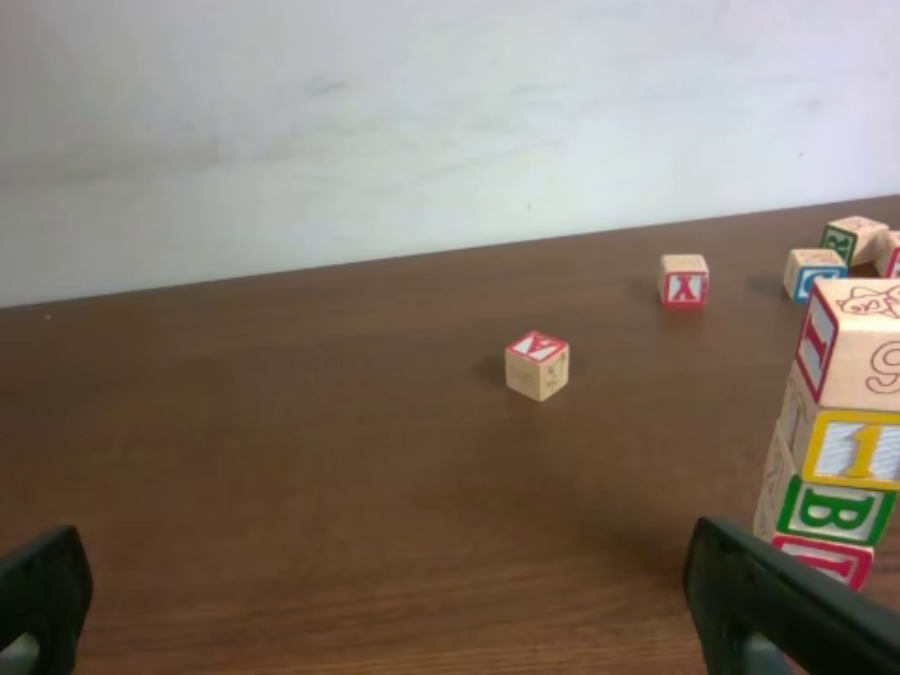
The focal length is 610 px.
(1) would 35 in of forward travel leave the gripper short of the red-faced cube @ (683, 284)
Return a boolean.
Solution: false
(2) What advance is still needed to bring the fingertips level with the block @ (887, 329)? A rough figure will do.
Solution: roughly 3 in
(3) I need to line up with the red-faced cube @ (683, 284). How far sideways? A rough figure will do.
Solution: 9 in to the right
(4) Which side of the fingers is the block @ (887, 329) on, and how far over? A rough figure will do.
Solution: 5 in to the right
